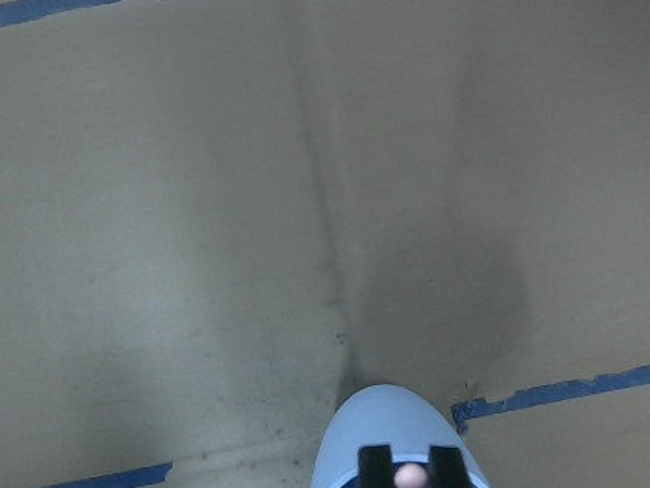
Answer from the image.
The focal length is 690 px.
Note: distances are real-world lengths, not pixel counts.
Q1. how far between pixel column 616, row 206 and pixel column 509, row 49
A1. 9.4 cm

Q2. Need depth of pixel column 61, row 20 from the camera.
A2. 32.7 cm

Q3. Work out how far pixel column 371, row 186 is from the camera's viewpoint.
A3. 33.7 cm

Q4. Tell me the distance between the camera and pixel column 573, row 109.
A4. 32.8 cm

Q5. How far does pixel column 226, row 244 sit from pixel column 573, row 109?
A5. 18.2 cm

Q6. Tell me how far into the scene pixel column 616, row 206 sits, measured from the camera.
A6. 33.5 cm

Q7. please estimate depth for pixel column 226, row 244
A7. 34.4 cm

